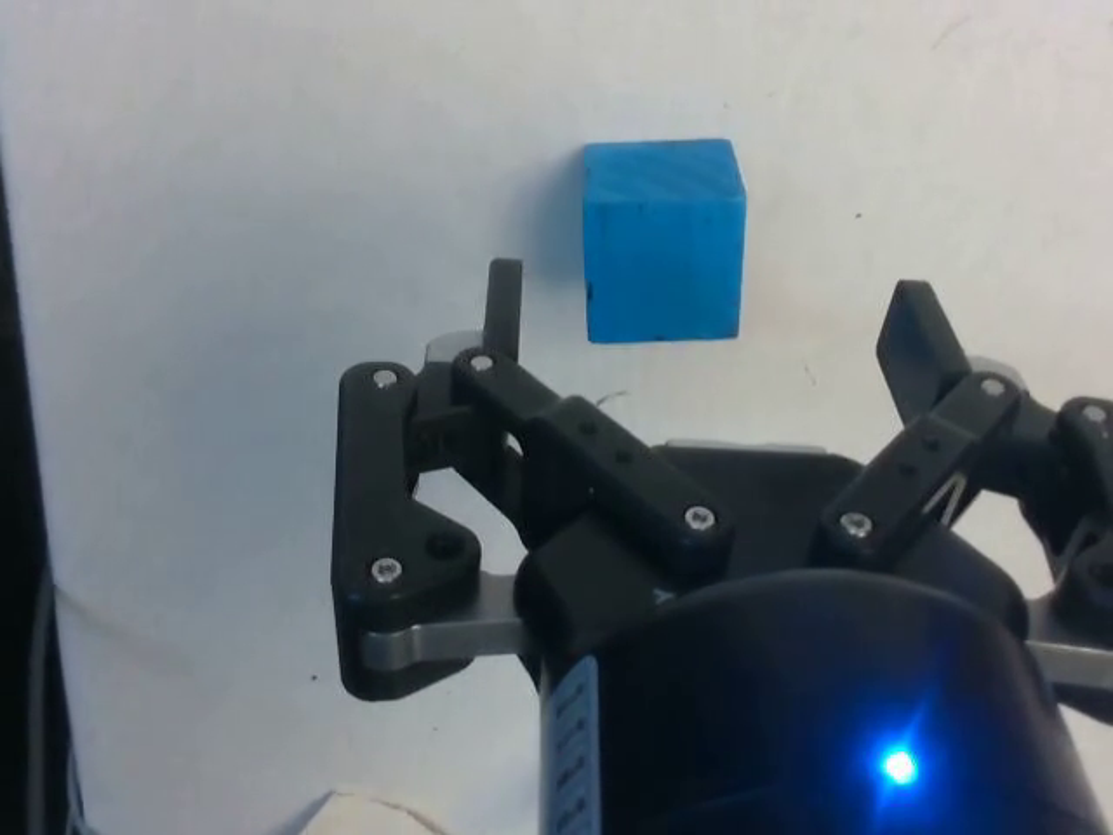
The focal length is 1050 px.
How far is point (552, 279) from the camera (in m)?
0.387
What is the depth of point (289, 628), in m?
0.495
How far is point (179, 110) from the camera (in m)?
0.355
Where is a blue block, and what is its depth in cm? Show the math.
Pixel: (663, 239)
Edges: (664, 141), (664, 340)
Size in pixels = 340 - 141 = 199 px
Actual size ≈ 6.7 cm
Depth = focal length * actual size / size in pixels = 1050 * 6.7 / 199 = 35.4 cm
